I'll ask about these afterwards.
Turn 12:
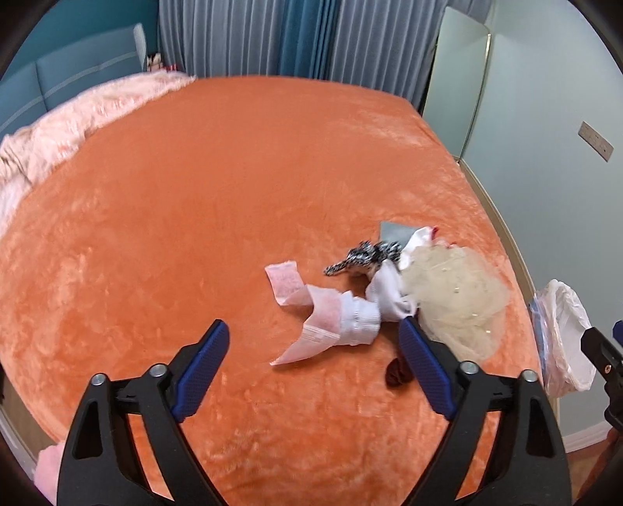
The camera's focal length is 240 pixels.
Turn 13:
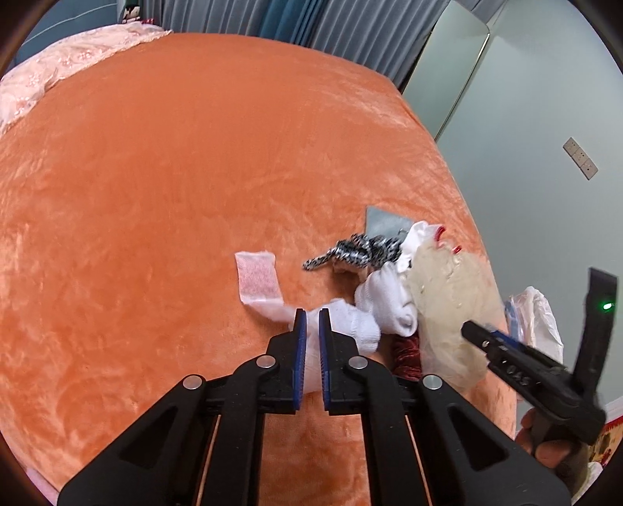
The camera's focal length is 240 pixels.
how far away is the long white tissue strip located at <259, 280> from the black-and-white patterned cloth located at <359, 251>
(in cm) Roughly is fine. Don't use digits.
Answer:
nine centimetres
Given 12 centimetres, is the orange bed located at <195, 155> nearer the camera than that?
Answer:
nope
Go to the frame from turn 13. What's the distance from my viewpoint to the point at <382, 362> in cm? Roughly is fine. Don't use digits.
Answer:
twenty centimetres
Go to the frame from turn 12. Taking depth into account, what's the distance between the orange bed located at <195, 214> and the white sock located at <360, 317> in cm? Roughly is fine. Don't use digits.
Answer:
twenty-nine centimetres
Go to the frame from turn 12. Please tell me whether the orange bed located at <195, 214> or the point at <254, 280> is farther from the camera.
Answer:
the orange bed located at <195, 214>
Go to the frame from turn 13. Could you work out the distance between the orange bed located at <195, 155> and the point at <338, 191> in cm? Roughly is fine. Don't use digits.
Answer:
twenty-one centimetres
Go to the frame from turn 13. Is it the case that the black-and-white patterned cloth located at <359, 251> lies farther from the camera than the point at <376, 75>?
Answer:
nope
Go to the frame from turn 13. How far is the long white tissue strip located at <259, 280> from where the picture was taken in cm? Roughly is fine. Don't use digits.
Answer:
twenty-two centimetres
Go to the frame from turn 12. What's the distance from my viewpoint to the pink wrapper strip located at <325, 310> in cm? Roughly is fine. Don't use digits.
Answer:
twenty-one centimetres
